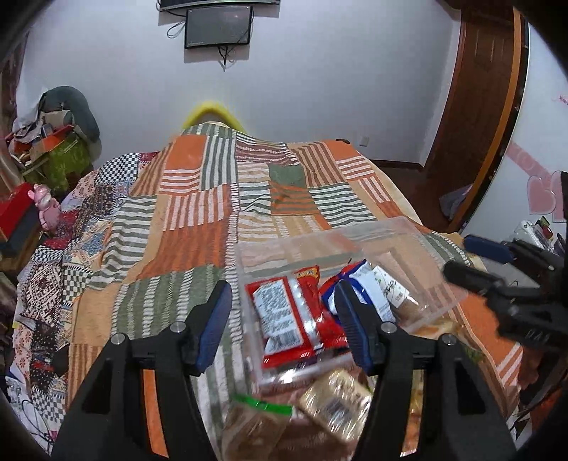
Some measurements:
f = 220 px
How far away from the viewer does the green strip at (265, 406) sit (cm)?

The depth is 15.8 centimetres.

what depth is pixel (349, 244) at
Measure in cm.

About 35.7 centimetres.

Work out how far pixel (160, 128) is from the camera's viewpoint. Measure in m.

It's about 1.207 metres away.

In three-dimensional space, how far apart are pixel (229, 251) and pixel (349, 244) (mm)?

Approximately 201 millimetres.

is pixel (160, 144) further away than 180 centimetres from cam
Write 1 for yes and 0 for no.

0

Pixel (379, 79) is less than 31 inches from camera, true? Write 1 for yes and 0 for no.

0

